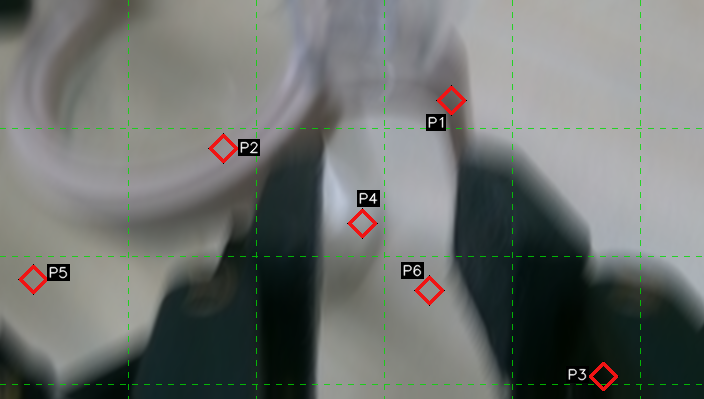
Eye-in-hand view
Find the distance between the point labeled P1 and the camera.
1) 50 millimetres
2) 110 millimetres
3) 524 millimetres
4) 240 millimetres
2
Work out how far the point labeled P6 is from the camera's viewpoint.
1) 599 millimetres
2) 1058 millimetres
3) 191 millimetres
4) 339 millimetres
3
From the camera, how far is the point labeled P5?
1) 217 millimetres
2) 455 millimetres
1
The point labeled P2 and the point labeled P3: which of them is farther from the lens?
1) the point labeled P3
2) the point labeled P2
2
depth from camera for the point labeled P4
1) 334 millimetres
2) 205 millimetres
2
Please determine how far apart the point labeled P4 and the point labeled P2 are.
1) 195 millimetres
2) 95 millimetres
2
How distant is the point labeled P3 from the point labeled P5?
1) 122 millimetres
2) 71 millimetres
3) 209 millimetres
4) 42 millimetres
3
